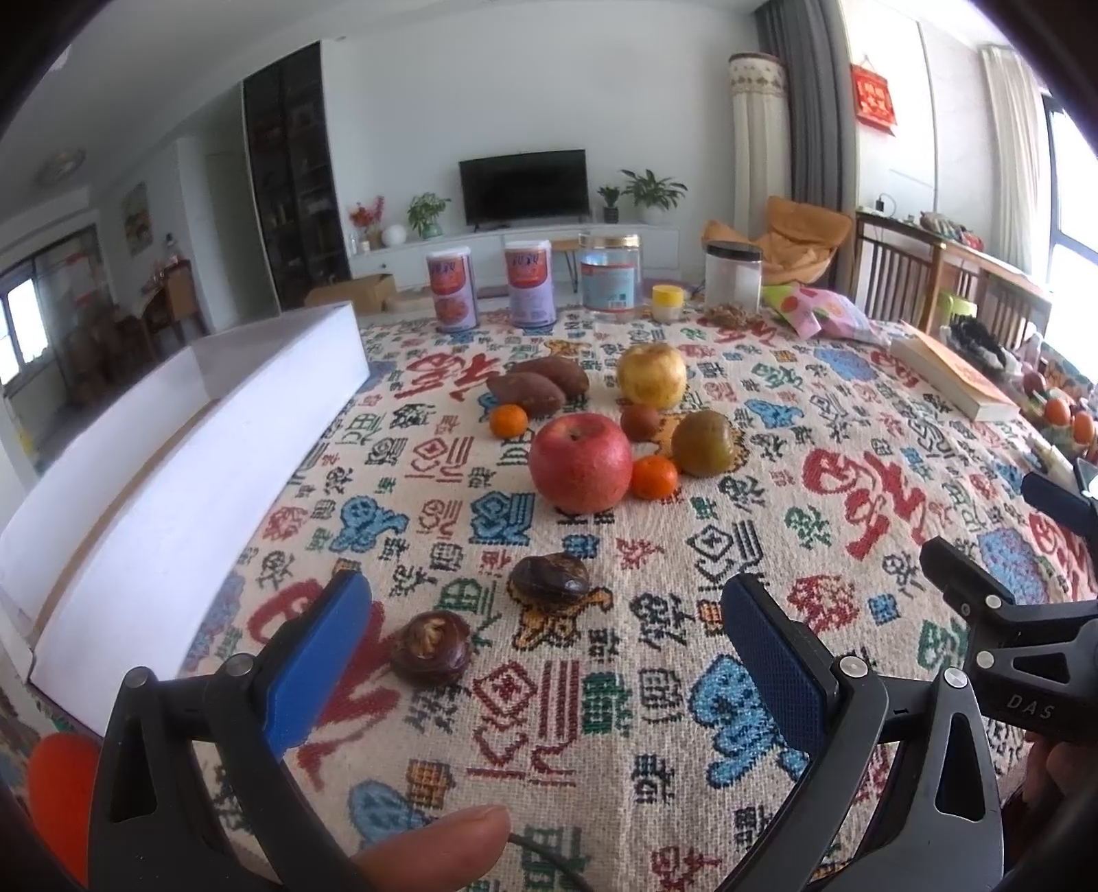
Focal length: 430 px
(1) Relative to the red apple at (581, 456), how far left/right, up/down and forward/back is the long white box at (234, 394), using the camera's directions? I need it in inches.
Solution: 10.2 inches to the left / 1.8 inches up / 0.6 inches forward
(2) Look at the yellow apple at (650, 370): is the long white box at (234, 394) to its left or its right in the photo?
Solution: left
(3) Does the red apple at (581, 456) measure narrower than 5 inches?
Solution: yes
